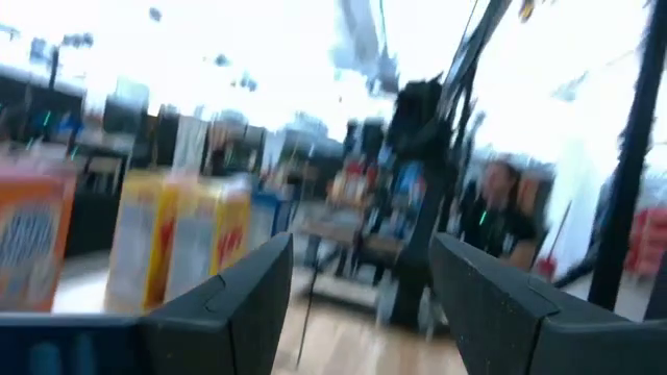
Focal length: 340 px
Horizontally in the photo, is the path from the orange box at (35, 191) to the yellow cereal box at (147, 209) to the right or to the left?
Right.

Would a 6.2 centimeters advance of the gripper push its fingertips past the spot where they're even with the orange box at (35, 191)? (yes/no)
No.

